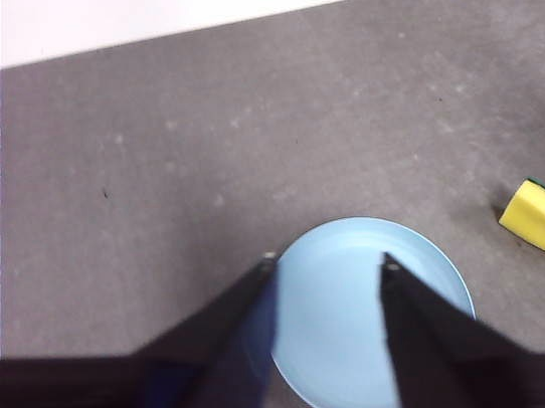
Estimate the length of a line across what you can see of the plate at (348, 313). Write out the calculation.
Real size ≈ 20.4 cm
Opposite edges: (297, 394), (417, 232)
Size in the image = √((417 - 297)² + (394 - 232)²) = 202 px
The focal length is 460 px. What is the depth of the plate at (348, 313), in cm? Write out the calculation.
Depth = focal length · real size / size in the image = 460 · 20.4 / 202 = 46.5 cm
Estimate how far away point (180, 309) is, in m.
0.45
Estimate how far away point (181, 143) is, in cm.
59.4
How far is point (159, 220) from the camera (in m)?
0.52
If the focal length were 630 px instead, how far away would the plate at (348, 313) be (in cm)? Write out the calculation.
Depth = focal length · real size / size in the image = 630 · 20.4 / 202 = 63.6 cm
